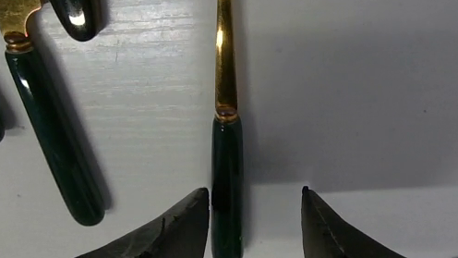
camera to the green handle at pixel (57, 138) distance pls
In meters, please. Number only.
0.136
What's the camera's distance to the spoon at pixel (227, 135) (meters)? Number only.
0.132
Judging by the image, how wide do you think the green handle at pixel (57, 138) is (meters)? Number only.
0.013
